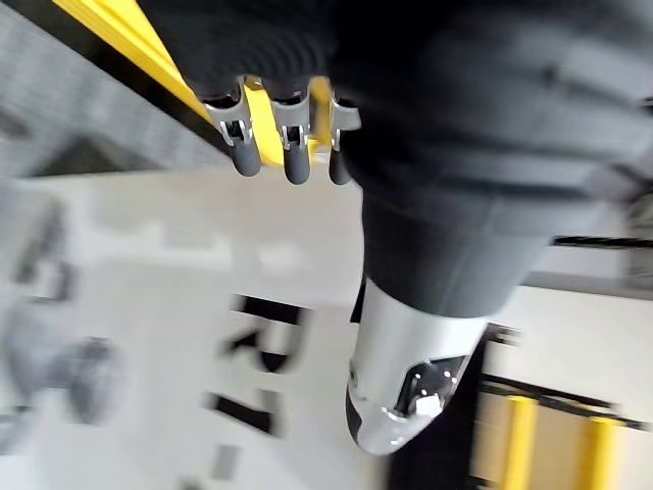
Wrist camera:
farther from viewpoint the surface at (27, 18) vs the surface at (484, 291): the surface at (27, 18)
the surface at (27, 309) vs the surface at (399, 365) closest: the surface at (399, 365)
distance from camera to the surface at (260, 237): 24.0 cm
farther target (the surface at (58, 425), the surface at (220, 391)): the surface at (58, 425)
